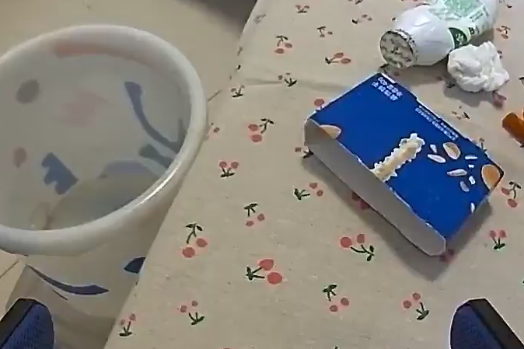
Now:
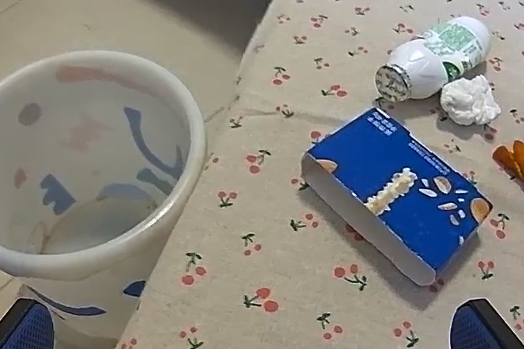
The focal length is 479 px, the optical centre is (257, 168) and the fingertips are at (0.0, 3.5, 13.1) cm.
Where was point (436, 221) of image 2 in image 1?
[446, 188]
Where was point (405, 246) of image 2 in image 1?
[414, 214]
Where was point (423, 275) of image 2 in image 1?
[432, 244]
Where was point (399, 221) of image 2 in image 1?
[407, 187]
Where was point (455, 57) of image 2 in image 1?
[461, 22]
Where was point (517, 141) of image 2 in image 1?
out of view
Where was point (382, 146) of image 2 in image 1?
[388, 111]
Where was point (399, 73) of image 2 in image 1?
[404, 38]
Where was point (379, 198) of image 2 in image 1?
[386, 163]
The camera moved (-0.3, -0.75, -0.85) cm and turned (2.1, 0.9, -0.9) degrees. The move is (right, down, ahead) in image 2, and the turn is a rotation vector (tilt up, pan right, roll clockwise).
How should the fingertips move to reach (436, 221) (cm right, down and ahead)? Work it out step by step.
Match in image 1: (446, 188)
Lens distortion: too large to triangulate
Depth: about 22.2 cm
Right of the camera: about 8.8 cm
Down from the camera: about 2.6 cm
From the fingertips = (right, down, depth) - fingertips = (8.8, 2.6, 22.2) - (0.0, 3.5, 13.1) = (8.8, -0.9, 9.1) cm
Between the fingers? no
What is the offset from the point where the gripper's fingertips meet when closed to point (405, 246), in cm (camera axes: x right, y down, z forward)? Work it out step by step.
Match in image 1: (414, 214)
Lens distortion: too large to triangulate
Depth: about 21.4 cm
Right of the camera: about 6.9 cm
Down from the camera: about 3.7 cm
From the fingertips = (right, down, depth) - fingertips = (6.9, 3.7, 21.4) - (0.0, 3.5, 13.1) = (6.9, 0.2, 8.3) cm
Between the fingers? no
